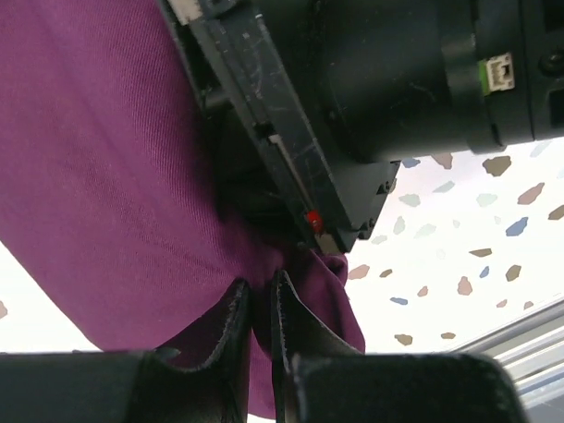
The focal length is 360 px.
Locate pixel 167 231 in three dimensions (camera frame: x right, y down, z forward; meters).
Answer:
(-0.049, 0.009, 0.156)

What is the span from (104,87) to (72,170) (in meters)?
0.056

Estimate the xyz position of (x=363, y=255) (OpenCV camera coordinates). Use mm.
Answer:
(60, 32, 265)

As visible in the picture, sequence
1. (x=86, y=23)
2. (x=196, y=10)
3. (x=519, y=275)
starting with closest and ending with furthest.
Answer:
(x=196, y=10), (x=86, y=23), (x=519, y=275)

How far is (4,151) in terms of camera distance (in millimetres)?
170

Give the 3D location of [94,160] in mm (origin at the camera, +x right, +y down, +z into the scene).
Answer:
(-83, -23, 161)

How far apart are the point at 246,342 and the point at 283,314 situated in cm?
2.9

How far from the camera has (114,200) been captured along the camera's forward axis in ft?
0.542

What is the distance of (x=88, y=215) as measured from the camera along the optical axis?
174 millimetres

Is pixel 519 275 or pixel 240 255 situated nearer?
pixel 240 255

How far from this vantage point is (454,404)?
0.031m

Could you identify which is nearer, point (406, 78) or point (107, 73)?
point (406, 78)

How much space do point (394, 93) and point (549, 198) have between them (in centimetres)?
23.9

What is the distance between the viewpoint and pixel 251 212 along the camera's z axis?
0.491ft

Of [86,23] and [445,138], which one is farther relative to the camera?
[86,23]

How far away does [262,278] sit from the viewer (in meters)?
0.136

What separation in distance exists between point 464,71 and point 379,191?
2.34 inches

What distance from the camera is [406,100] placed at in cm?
8.3

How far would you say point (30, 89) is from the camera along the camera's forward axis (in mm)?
155

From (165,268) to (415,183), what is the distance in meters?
0.169

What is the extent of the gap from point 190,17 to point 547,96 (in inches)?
3.01

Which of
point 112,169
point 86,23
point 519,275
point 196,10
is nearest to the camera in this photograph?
point 196,10

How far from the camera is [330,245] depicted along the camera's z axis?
0.119m
